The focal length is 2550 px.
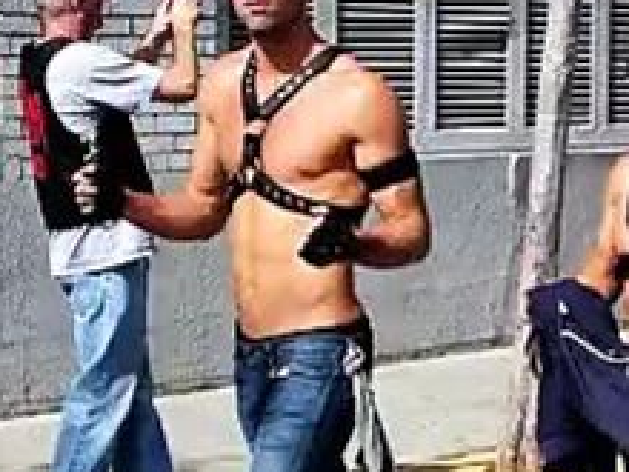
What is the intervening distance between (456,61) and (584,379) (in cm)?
752

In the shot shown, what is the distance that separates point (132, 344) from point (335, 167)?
7.62 ft

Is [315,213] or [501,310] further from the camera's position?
[501,310]

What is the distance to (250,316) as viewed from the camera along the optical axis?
601 centimetres

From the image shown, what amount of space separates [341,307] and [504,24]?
24.4 ft

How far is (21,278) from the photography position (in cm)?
1073

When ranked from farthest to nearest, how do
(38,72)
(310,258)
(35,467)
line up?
1. (35,467)
2. (38,72)
3. (310,258)

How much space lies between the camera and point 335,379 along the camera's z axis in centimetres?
591

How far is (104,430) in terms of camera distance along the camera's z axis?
8.07m

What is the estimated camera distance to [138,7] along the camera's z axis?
11.3m

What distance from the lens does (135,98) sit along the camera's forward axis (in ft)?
25.0

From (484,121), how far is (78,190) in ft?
24.3

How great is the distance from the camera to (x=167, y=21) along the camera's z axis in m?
7.64

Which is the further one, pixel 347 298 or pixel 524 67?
pixel 524 67

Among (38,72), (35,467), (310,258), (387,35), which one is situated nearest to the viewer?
(310,258)

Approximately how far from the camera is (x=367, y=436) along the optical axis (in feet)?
19.7

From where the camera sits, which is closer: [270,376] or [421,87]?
[270,376]

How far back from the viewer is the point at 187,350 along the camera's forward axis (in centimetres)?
1155

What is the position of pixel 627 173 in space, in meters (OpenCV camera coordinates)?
(0.72, -0.15, 5.85)

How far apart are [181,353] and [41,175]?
377cm

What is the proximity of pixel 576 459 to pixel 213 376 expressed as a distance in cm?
605

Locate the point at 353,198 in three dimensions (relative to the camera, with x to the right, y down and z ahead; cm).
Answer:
(9, -9, 597)

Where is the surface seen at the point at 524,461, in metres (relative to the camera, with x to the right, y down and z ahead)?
(0.79, 0.85, 9.57)
